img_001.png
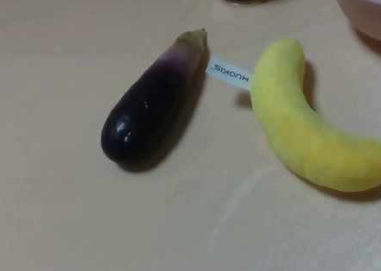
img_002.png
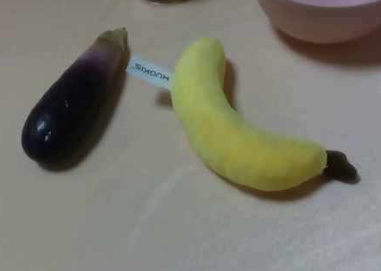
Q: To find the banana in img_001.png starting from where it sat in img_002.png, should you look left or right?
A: right
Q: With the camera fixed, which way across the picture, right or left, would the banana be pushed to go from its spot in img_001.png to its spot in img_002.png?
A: left
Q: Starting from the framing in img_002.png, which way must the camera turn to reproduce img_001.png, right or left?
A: left
